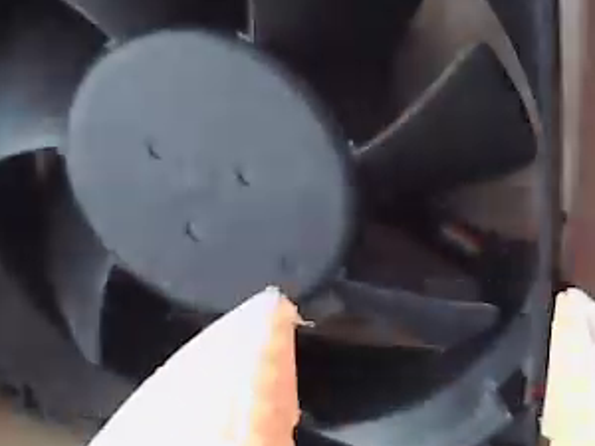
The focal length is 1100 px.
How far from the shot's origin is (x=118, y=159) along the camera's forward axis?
0.506 feet

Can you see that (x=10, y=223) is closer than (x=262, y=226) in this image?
No

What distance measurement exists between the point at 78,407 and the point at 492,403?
7.0cm

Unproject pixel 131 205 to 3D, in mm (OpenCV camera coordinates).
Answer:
(-24, -2, 157)

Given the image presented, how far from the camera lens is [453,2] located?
5.75 inches

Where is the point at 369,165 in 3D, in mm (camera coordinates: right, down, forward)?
(10, -8, 149)

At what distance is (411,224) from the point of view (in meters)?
0.16

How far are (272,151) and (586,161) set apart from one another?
54mm

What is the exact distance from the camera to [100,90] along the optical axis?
15.0cm

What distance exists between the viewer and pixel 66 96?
0.16m

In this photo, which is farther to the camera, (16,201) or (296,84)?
(16,201)

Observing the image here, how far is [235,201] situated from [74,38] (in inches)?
1.32

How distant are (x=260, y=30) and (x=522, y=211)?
0.05m

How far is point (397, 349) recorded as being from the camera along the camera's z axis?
17.6 cm

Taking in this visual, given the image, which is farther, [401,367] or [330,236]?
[401,367]

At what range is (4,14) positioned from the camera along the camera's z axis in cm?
15.7

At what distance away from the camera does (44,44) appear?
6.14 inches

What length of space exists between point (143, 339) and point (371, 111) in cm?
5.7

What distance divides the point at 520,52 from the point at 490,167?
0.02 meters

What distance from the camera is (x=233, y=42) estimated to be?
142mm

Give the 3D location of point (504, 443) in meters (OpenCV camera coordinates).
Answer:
(0.032, 0.035, 0.165)
